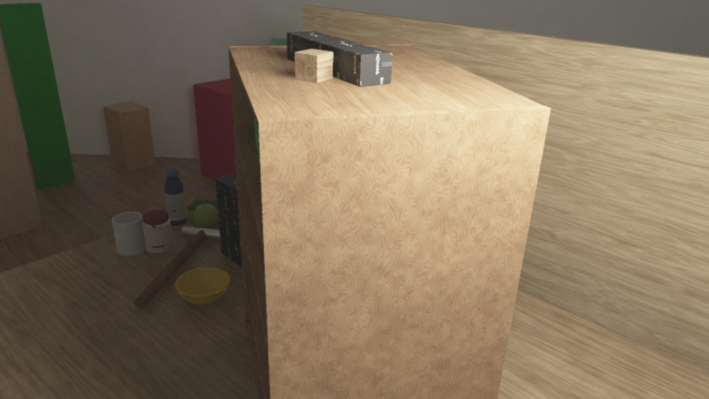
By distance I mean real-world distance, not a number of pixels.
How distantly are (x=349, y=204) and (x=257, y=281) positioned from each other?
247 millimetres

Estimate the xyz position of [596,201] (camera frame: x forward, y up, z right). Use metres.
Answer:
(1.214, -0.004, 0.537)

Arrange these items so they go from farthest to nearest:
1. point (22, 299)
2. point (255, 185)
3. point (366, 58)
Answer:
point (22, 299) → point (255, 185) → point (366, 58)

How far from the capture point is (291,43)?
765mm

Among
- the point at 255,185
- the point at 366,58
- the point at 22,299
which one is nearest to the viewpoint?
the point at 366,58

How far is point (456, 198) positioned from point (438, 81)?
0.170m

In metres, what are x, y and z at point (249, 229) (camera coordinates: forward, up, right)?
(0.882, -0.048, -0.168)

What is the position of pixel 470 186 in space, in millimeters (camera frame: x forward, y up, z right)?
(595, 14, 126)

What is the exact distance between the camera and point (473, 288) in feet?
2.155

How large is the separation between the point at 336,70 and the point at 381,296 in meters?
0.280

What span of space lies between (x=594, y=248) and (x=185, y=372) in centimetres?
91.2

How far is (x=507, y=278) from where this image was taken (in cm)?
66.5

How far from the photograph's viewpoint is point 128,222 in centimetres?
136.1

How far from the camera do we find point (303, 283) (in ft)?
1.932

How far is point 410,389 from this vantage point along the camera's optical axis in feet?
2.291

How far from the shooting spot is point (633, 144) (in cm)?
112.7

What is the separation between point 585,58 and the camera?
3.747 ft

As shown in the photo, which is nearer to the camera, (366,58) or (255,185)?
(366,58)

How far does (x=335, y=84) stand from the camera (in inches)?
25.72

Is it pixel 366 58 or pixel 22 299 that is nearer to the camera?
pixel 366 58

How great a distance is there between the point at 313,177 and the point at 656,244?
920 mm

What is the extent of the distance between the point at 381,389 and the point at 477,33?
35.95 inches
